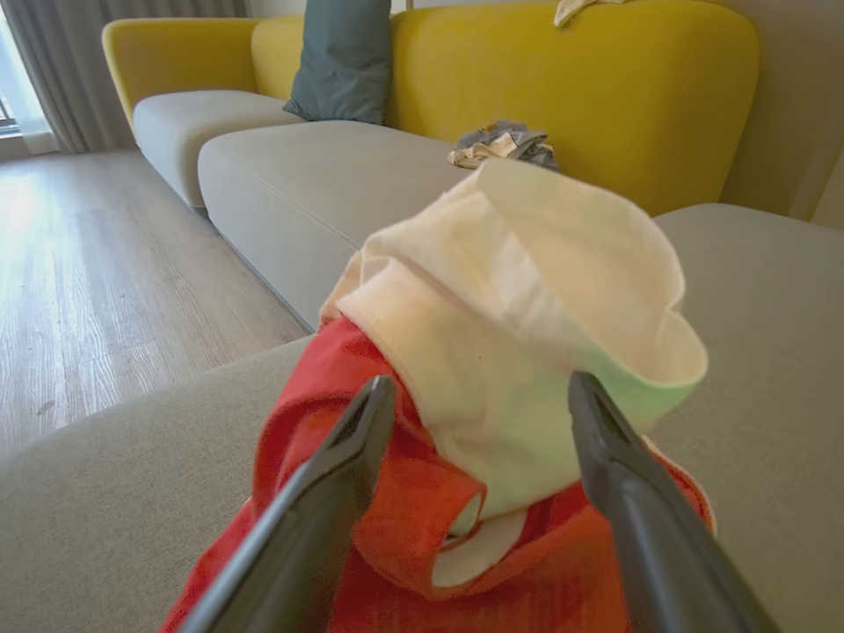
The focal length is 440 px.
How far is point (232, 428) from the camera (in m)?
0.30
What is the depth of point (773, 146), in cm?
82.9
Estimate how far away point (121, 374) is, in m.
0.86
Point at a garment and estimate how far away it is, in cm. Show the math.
Location: (503, 139)
Opposite edges: (457, 143), (550, 146)
Span in pixels = √((550 - 457)² + (146 - 143)²) = 93 px
Real span ≈ 17.9 cm
Depth = focal length × real span / span in pixels = 440 × 17.9 / 93 = 84.7 cm
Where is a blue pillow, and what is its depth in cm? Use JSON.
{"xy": [343, 77], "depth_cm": 124.8}
